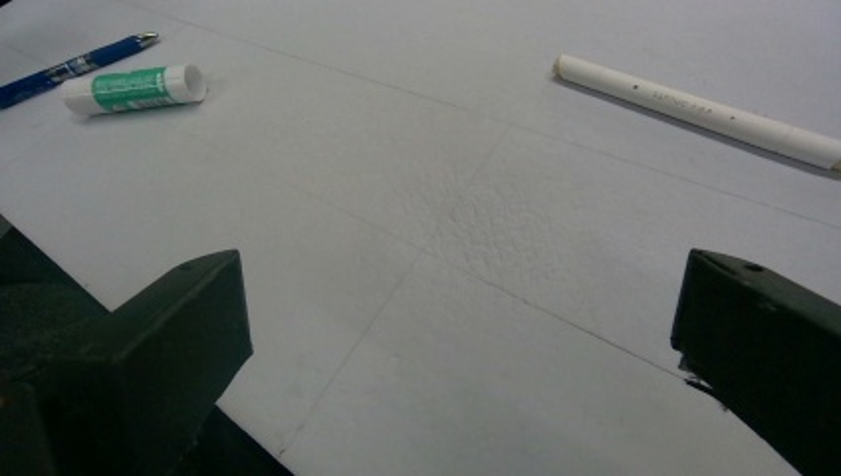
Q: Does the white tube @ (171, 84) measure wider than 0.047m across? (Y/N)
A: N
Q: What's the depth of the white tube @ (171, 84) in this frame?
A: 0.288m
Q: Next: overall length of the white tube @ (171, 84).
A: 0.099m
